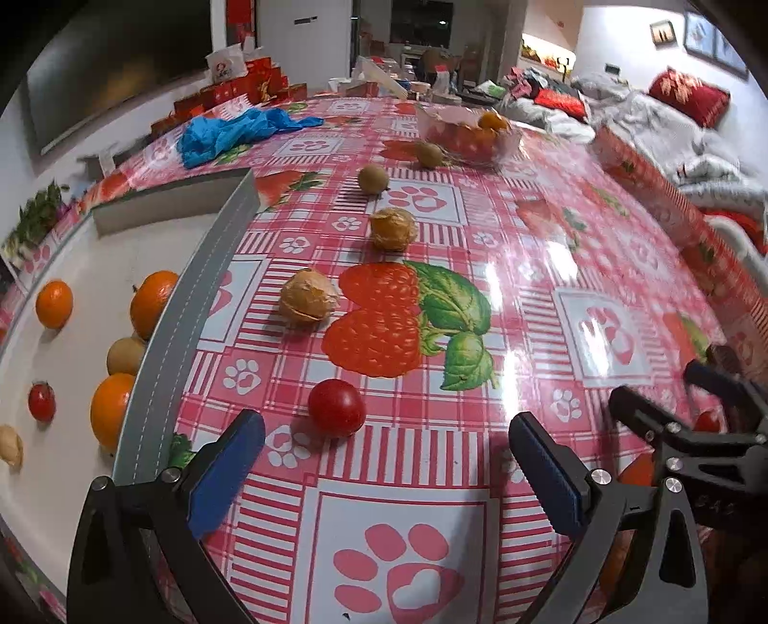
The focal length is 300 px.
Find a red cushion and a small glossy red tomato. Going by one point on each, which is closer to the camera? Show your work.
Red cushion: at (547, 98), depth ≈ 148.9 cm
Small glossy red tomato: at (337, 408), depth ≈ 10.1 cm
Comparison: 10.1 < 148.9
Answer: small glossy red tomato
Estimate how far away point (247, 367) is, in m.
0.128
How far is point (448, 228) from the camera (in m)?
0.201
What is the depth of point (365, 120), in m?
0.375
